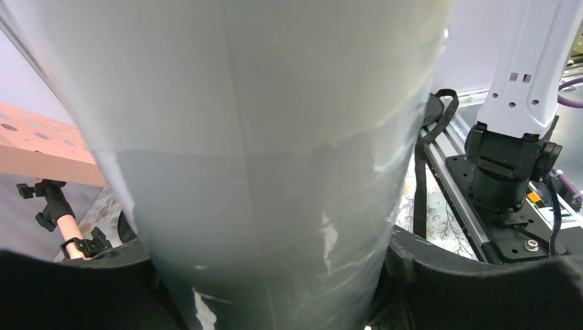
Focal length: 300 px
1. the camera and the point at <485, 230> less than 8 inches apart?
No
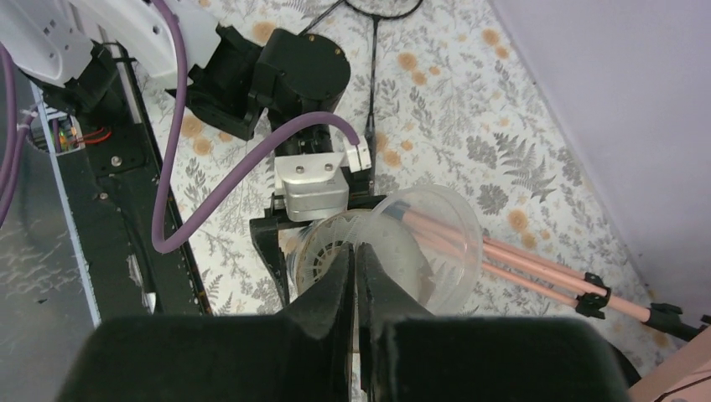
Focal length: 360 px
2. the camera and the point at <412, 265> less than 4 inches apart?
No
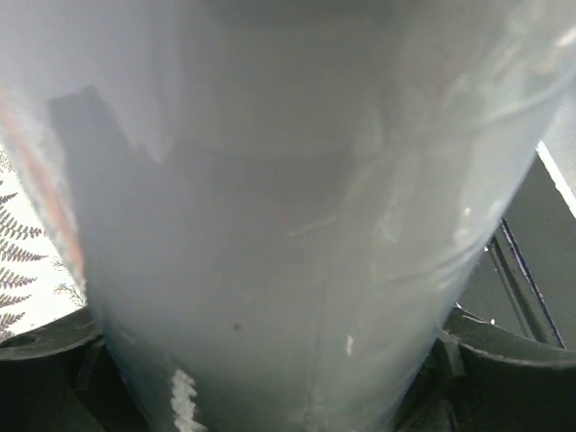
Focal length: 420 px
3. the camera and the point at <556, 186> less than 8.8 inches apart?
No
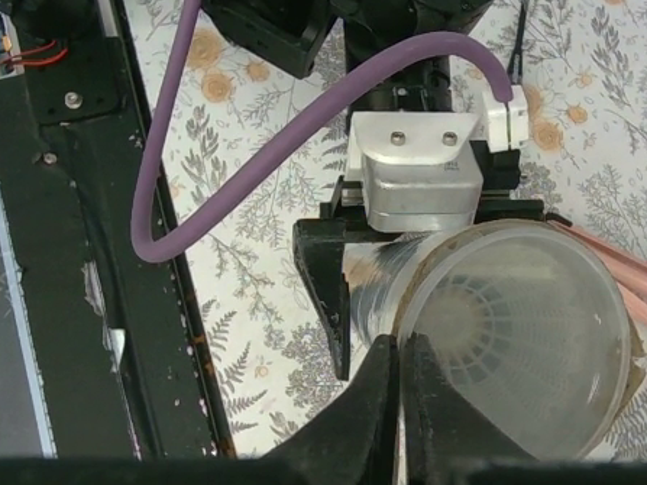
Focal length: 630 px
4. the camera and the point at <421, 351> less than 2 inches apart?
No
